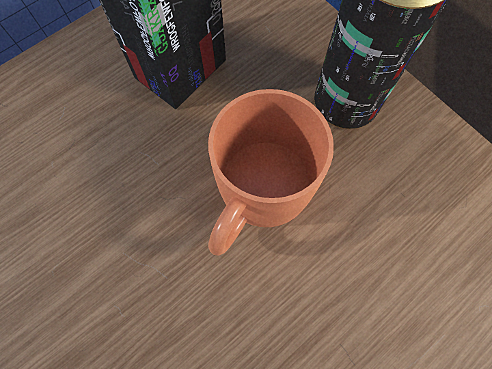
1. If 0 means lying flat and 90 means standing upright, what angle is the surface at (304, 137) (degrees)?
88°
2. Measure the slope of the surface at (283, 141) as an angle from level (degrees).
86°
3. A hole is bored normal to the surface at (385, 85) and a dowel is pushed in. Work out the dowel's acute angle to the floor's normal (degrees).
90°
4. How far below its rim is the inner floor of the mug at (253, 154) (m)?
0.07 m
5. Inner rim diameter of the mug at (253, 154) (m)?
0.07 m
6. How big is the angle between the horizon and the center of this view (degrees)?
70°
